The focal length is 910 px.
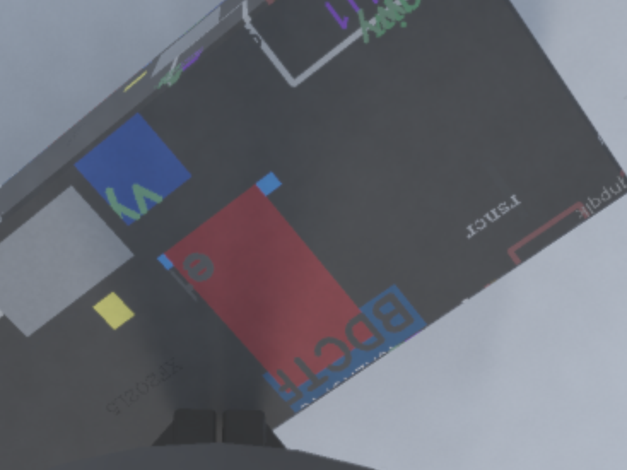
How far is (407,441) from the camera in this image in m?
0.204

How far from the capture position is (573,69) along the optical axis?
0.177m

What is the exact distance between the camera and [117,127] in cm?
12.8

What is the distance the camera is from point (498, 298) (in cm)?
19.3

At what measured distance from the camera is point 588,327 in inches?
7.74

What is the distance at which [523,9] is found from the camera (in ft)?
0.565

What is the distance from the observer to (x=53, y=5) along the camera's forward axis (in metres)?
0.165

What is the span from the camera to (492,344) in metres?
0.196
